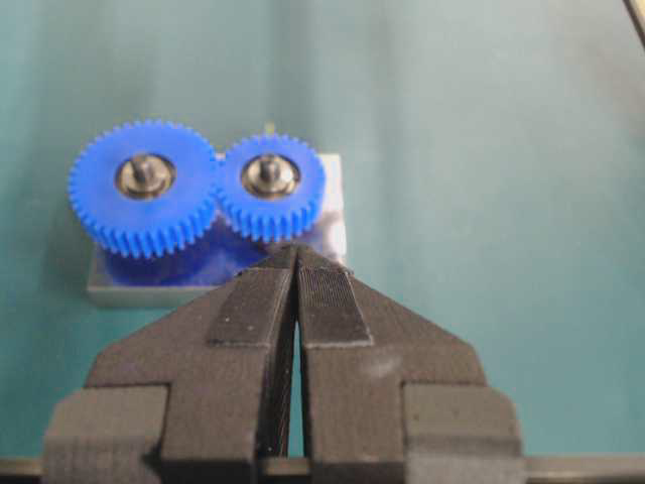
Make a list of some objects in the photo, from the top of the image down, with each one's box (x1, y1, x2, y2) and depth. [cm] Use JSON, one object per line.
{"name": "blue plastic gear", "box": [69, 120, 217, 258], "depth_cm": 34.3}
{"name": "blue plastic gear", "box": [216, 134, 326, 243], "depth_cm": 34.7}
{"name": "silver metal block", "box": [87, 154, 347, 308], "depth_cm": 39.9}

